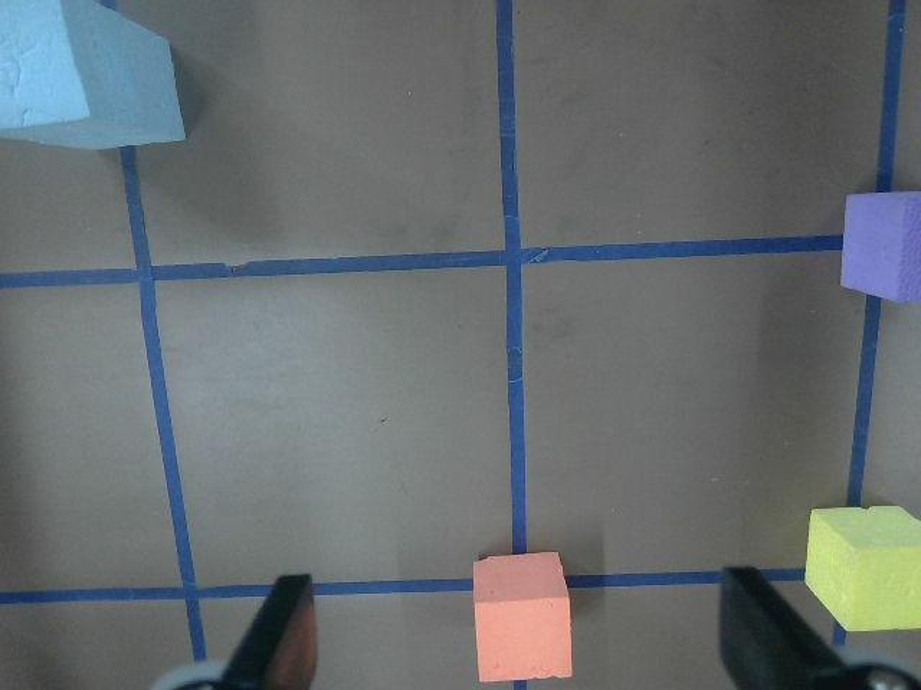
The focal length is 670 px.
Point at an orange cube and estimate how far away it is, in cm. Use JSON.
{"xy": [520, 590], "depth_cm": 44.2}
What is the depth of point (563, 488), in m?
0.476
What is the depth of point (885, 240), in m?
0.387
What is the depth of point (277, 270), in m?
0.446
